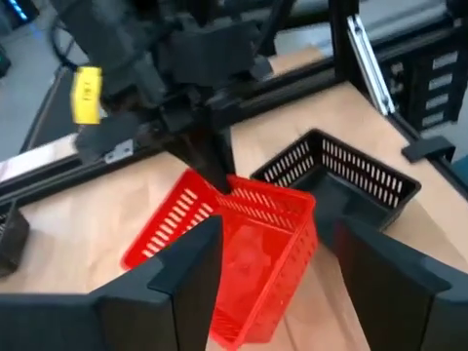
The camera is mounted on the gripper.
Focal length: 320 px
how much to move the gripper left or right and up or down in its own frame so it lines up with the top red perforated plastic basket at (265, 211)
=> 0.3 centimetres right, then 6.3 centimetres down
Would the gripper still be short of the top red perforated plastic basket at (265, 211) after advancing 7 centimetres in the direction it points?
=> yep
